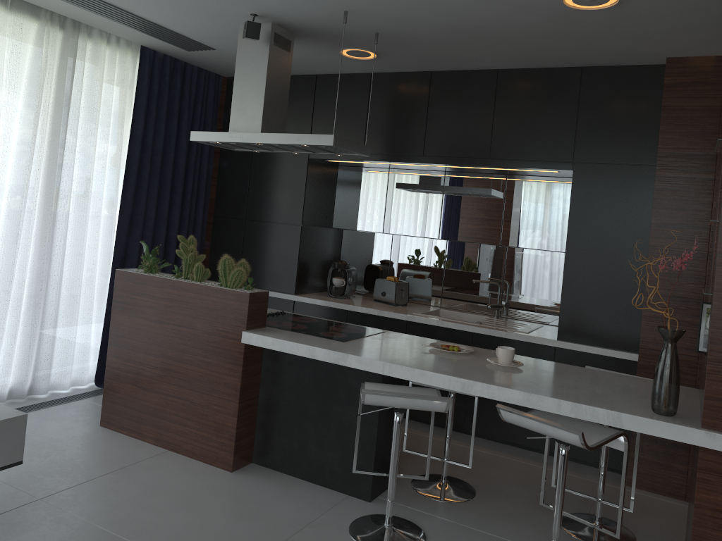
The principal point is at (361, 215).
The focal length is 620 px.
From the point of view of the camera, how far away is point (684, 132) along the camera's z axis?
11.9 feet

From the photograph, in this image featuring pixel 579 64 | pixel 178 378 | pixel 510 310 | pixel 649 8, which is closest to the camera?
pixel 649 8

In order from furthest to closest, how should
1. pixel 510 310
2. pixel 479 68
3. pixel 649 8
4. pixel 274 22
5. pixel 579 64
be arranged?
pixel 510 310 → pixel 479 68 → pixel 579 64 → pixel 274 22 → pixel 649 8

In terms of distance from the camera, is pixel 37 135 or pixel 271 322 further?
pixel 37 135

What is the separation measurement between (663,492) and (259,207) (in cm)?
348

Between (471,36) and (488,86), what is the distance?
28.5 inches

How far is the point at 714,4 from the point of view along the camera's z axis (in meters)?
2.86

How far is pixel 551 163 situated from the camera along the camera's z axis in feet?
13.5

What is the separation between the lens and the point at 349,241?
557 centimetres

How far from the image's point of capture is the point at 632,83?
391 cm

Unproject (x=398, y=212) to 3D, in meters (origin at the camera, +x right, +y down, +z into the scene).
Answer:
(0.31, -0.02, 5.14)

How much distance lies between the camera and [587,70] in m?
4.04

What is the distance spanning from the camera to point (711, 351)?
2318mm

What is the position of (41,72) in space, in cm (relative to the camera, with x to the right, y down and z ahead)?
(-206, -92, 401)

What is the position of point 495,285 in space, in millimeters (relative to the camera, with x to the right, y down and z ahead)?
(1063, 560, 4930)

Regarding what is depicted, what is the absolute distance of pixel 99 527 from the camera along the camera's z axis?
2638 millimetres

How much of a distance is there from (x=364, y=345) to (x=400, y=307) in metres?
1.66

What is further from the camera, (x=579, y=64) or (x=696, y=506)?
(x=579, y=64)

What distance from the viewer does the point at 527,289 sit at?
4.81 metres

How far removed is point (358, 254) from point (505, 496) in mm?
2584

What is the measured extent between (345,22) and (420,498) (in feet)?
8.45

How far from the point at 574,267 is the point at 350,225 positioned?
200 centimetres

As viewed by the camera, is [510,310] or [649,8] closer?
[649,8]
